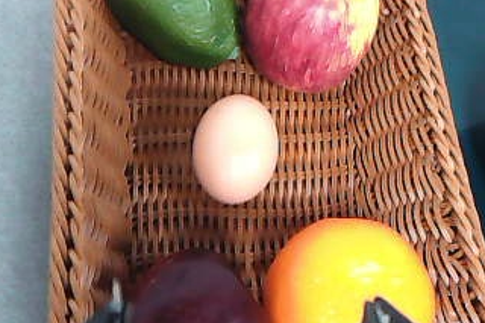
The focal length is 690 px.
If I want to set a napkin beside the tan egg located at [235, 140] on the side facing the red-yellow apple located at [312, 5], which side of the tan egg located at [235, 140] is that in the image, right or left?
right
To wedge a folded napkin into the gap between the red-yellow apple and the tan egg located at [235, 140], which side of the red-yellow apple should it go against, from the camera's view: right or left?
left
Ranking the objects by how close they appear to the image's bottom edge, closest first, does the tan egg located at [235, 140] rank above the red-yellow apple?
yes
